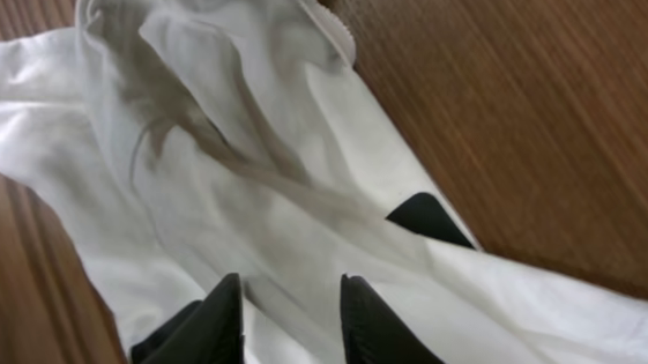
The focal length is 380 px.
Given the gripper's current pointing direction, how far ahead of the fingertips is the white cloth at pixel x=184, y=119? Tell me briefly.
Approx. 0.066 metres.
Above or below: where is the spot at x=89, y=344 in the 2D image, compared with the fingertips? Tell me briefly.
In the 2D image, the spot at x=89, y=344 is below the fingertips.
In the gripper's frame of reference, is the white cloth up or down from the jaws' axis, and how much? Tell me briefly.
Estimate: 0.023 metres up.
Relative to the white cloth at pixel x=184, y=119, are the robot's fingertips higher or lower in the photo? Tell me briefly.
In the photo, the robot's fingertips appear lower than the white cloth at pixel x=184, y=119.
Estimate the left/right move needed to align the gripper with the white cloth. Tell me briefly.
Approximately 0.046 metres to the left.
